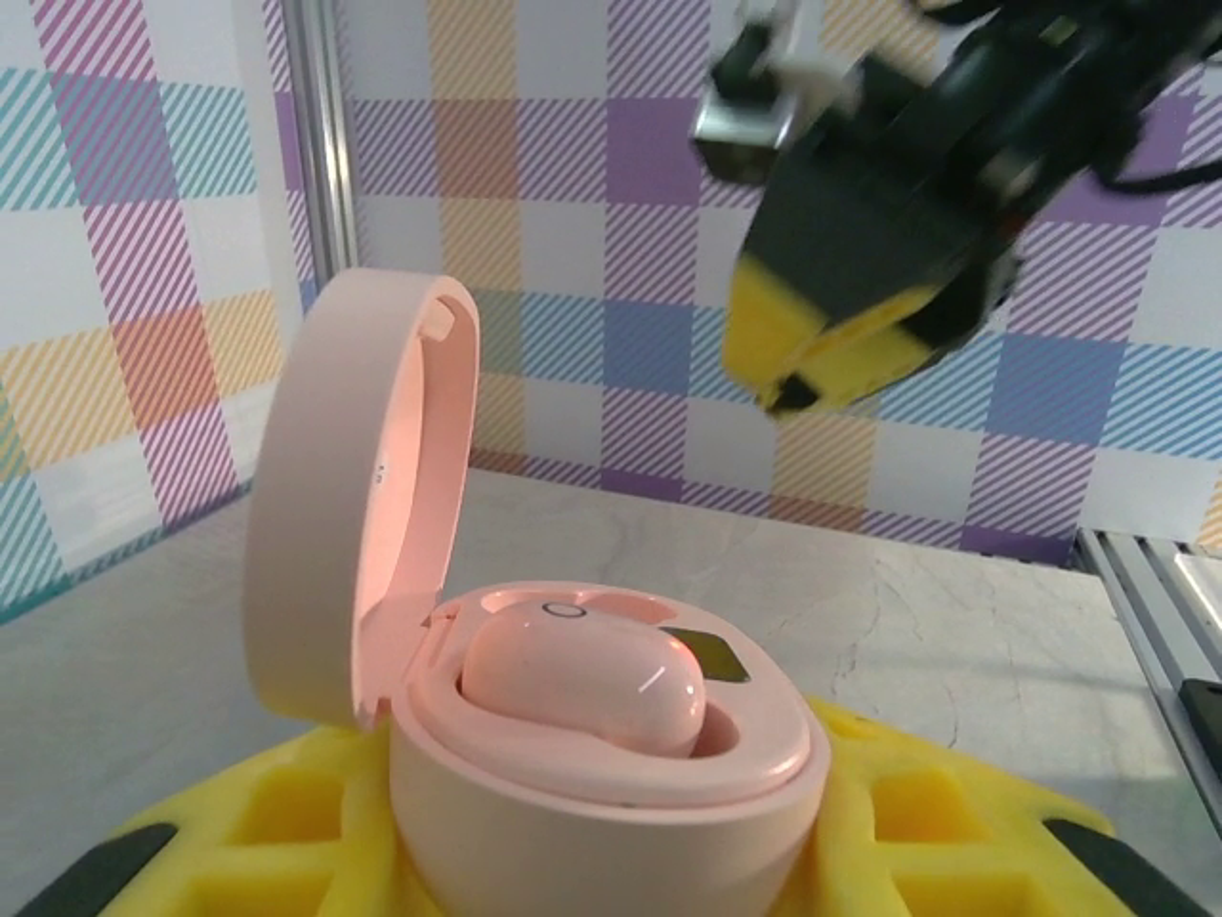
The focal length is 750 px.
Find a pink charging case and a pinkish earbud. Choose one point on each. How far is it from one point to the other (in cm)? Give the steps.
Pink charging case: at (524, 816), depth: about 5.4 cm
Pinkish earbud: at (554, 663), depth: about 6.8 cm
Offset across the image: about 0.8 cm
Depth offset = 6.8 - 5.4 = 1.4 cm
Straight-line distance = sqrt(offset across the image^2 + depth offset^2) = sqrt(0.8^2 + 1.4^2) = 1.6 cm
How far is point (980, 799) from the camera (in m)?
0.065
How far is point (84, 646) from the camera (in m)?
0.477
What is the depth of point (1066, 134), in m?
0.220
